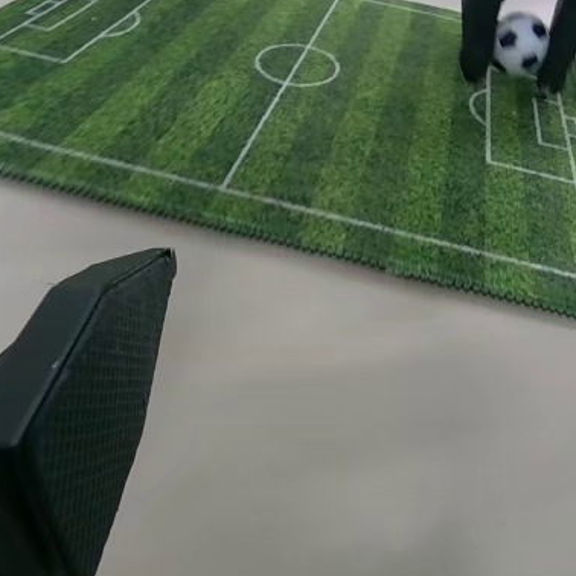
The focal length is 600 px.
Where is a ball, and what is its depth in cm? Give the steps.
Position in the image: (517, 44)
Edge pixels: (515, 74), (526, 13)
Size in the image = √((526 − 515)² + (74 − 13)²) = 62 px
Real size ≈ 2.3 cm
Depth = focal length × real size / size in the image = 600 × 2.3 / 62 = 22.3 cm
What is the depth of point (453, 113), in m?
0.229
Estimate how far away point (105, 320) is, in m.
0.074
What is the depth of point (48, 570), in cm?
6.4
